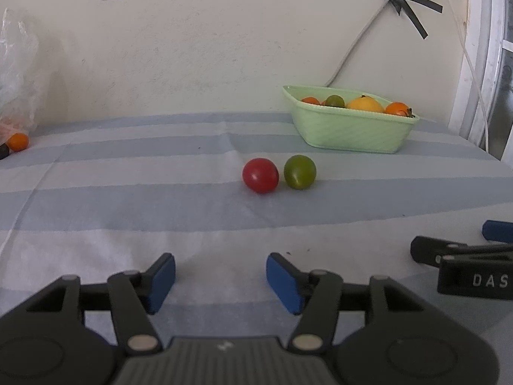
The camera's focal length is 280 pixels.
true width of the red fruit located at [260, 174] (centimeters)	3.0
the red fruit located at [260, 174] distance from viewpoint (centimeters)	22.1
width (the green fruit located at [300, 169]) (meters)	0.028
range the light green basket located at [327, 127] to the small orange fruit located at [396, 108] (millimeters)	95
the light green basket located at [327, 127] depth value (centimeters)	29.4
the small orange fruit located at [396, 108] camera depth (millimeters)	278
